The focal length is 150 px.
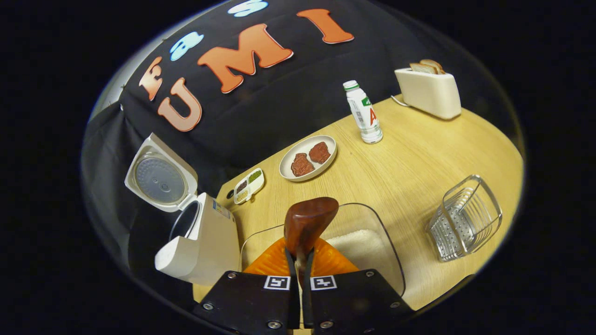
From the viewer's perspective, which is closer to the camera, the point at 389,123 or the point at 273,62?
the point at 389,123

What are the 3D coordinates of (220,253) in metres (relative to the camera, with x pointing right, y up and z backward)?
(-0.177, -0.212, -0.255)

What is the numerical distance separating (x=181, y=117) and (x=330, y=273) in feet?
3.11

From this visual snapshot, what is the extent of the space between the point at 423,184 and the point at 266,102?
26.53 inches

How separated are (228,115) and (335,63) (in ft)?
1.90

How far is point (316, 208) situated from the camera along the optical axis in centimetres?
8.7

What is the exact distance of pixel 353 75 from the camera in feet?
1.69

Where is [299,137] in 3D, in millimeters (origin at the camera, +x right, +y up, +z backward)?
(6, 198, -740)

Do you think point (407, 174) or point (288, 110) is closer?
point (407, 174)

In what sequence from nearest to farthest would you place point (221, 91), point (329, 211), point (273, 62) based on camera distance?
point (329, 211)
point (273, 62)
point (221, 91)

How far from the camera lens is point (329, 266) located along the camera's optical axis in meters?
0.08

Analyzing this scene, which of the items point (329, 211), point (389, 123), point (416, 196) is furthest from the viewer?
point (389, 123)

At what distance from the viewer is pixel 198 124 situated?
640 mm

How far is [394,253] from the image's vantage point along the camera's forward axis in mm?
161

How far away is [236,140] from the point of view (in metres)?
0.73

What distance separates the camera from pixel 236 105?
1.969 feet

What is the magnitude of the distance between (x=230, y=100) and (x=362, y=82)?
25.10 inches

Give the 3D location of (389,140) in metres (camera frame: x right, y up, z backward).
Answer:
(0.267, 0.103, -0.365)

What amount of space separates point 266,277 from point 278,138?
2.395 ft

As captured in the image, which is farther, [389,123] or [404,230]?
[389,123]

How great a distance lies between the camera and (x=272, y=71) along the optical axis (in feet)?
1.64

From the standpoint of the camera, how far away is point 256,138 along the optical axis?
2.412 ft

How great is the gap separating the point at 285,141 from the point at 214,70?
0.57 metres
